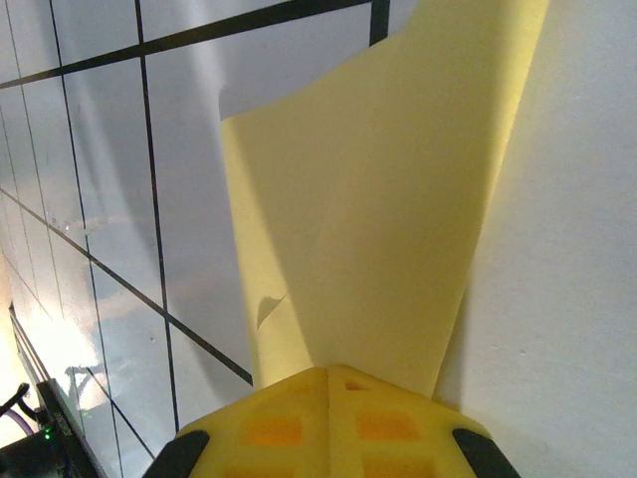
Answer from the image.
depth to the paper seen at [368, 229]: 7.7 cm
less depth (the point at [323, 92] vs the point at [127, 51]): the point at [323, 92]
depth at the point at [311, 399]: 7.4 cm
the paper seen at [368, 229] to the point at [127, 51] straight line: 12.1 cm
